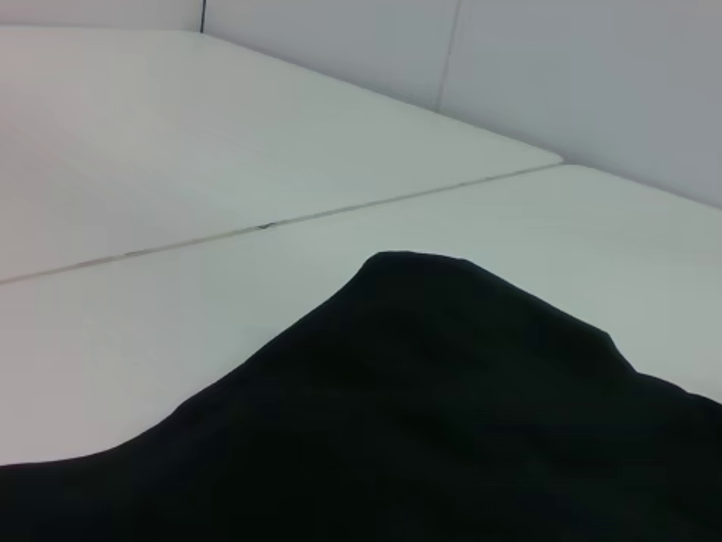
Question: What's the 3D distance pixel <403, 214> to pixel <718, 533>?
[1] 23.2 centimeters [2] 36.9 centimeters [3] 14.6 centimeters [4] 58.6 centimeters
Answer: [2]

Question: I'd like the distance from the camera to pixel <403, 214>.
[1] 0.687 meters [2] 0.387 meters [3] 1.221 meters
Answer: [1]

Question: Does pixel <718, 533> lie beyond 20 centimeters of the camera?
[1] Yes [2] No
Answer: [1]

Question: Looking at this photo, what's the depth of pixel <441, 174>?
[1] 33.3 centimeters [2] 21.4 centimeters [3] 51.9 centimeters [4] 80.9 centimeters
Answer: [4]

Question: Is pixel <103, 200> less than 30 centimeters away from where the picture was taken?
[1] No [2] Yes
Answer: [1]

